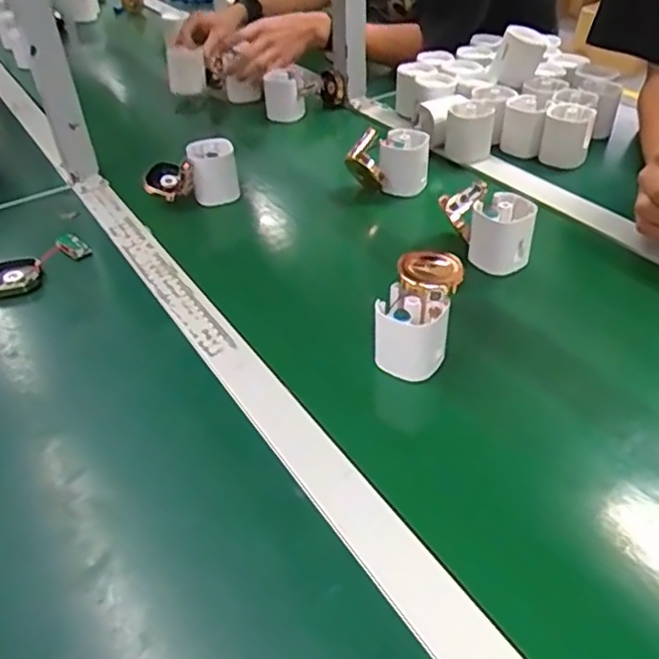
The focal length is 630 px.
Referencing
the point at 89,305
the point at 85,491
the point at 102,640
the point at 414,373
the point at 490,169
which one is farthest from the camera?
the point at 490,169

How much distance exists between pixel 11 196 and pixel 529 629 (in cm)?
74.3

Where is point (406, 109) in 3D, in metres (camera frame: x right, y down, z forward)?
(0.111, -0.318, 0.911)

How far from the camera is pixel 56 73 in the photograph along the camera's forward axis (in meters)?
0.716

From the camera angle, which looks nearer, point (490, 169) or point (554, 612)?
point (554, 612)

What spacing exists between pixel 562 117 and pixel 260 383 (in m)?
0.514

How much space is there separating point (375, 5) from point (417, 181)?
65.7 cm

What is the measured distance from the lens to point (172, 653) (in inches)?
14.41

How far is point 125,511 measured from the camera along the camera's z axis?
0.438 metres

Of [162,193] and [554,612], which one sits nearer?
[554,612]

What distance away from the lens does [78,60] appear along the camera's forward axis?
4.903 ft

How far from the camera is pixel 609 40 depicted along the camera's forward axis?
0.857 meters

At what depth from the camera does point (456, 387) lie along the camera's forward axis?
0.581 meters

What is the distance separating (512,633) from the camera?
569 mm

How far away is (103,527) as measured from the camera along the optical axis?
43.3cm

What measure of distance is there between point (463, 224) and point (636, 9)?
0.445m

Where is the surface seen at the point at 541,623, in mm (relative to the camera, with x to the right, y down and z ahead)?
(190, 264, 566)

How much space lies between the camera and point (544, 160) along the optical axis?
0.814 meters

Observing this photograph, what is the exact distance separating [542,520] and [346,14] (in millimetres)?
731

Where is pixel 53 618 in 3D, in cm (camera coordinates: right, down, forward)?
(-17.1, 17.9, 39.1)

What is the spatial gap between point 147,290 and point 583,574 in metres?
0.487

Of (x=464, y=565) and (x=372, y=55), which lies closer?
(x=464, y=565)

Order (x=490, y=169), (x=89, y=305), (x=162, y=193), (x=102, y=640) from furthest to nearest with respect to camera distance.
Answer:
(x=490, y=169) > (x=162, y=193) > (x=89, y=305) > (x=102, y=640)
